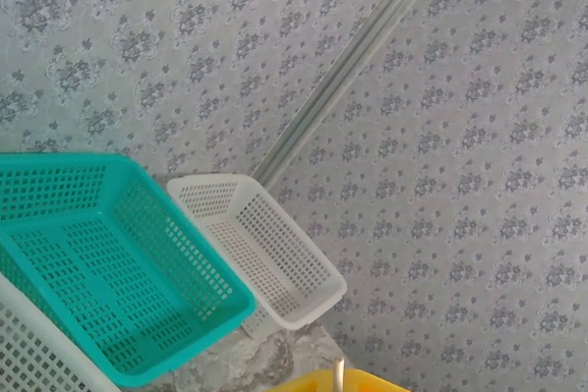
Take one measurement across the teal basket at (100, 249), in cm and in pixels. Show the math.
Actual size ≈ 36.2 cm
Edges: (4, 153), (201, 351)
Size in the image = sqrt((201 - 4)^2 + (351 - 153)^2) = 279 px
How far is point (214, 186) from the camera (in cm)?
81.6
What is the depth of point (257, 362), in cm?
68.9
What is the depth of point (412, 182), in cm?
82.4
